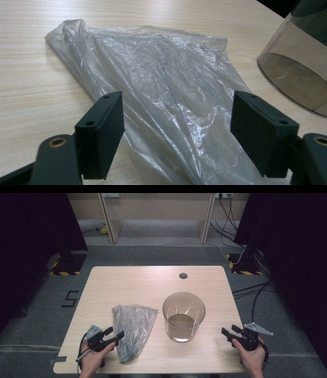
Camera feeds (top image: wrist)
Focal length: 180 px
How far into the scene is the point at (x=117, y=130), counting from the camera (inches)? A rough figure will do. 3 in
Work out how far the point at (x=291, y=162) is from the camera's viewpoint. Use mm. 66 mm
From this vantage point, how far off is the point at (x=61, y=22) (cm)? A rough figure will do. 21 cm
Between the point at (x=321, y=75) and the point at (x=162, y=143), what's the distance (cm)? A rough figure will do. 21 cm
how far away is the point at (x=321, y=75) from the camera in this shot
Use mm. 207 mm
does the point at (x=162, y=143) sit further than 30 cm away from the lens no
